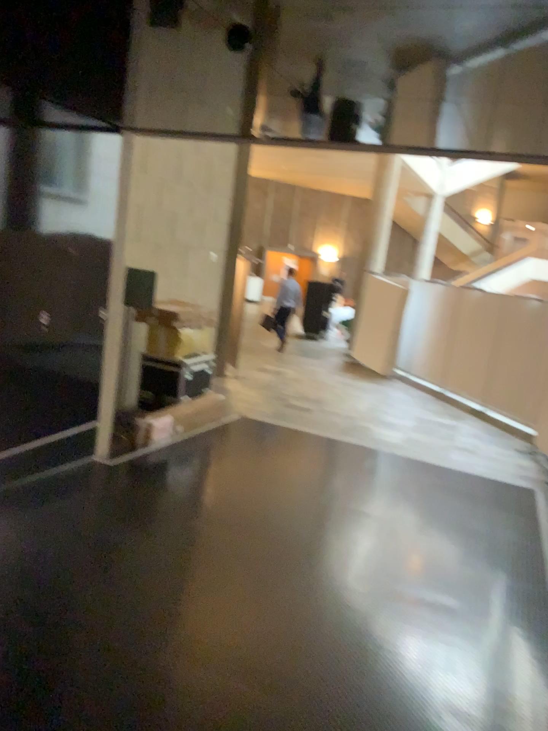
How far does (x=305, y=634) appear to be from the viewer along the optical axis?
320 cm

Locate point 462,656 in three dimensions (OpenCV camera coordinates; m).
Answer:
(0.97, 1.53, 3.18)

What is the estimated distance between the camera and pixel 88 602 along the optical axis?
318cm

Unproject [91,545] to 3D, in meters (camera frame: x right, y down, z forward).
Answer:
(-1.15, 1.14, 3.83)

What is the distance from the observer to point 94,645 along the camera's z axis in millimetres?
2832

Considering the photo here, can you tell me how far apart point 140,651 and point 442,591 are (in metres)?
1.96

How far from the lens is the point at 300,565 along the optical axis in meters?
3.97

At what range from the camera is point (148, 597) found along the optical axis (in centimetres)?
331

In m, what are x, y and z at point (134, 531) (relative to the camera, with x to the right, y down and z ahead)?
(-0.94, 1.12, 4.09)

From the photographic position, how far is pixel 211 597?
3422 mm

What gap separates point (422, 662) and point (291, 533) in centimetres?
148

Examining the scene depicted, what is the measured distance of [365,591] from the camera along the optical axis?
3.74 metres

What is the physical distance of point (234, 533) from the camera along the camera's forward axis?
14.0 feet

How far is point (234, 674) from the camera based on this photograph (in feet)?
9.16
